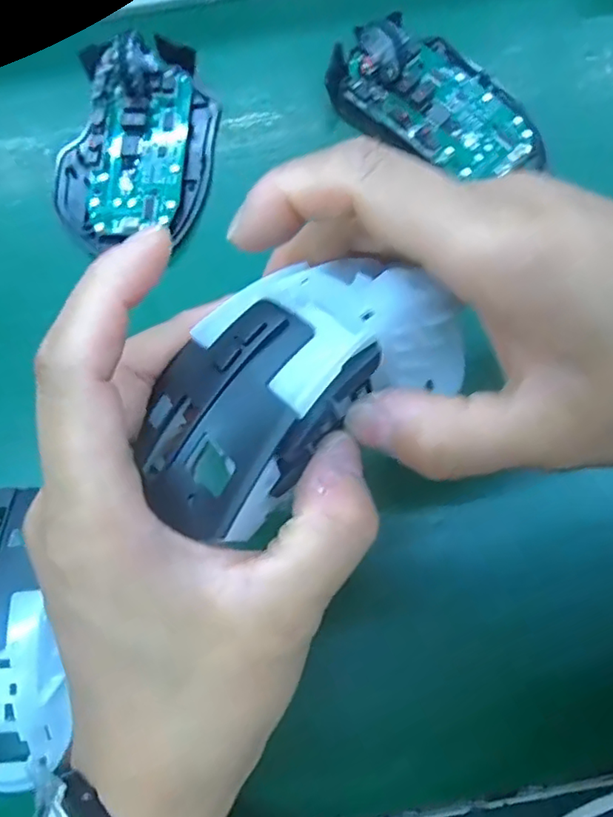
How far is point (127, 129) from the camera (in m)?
0.270
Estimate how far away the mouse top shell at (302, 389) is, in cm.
15.3
